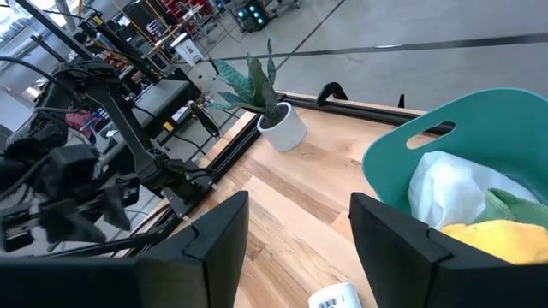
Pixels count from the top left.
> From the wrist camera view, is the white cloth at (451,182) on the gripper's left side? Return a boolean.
false
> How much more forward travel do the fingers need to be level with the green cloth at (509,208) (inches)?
The green cloth at (509,208): 5.0 in.
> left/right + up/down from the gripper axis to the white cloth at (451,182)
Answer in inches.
Aligning the claw with the white cloth at (451,182) in the gripper frame takes 7.4 in right and 3.2 in down.
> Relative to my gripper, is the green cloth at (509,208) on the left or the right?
I'd say right.
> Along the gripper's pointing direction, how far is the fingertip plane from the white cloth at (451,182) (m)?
That'd be 0.185 m.
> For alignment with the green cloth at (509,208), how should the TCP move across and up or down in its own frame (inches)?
It's 8.2 in right and 3.2 in down in the gripper's frame.
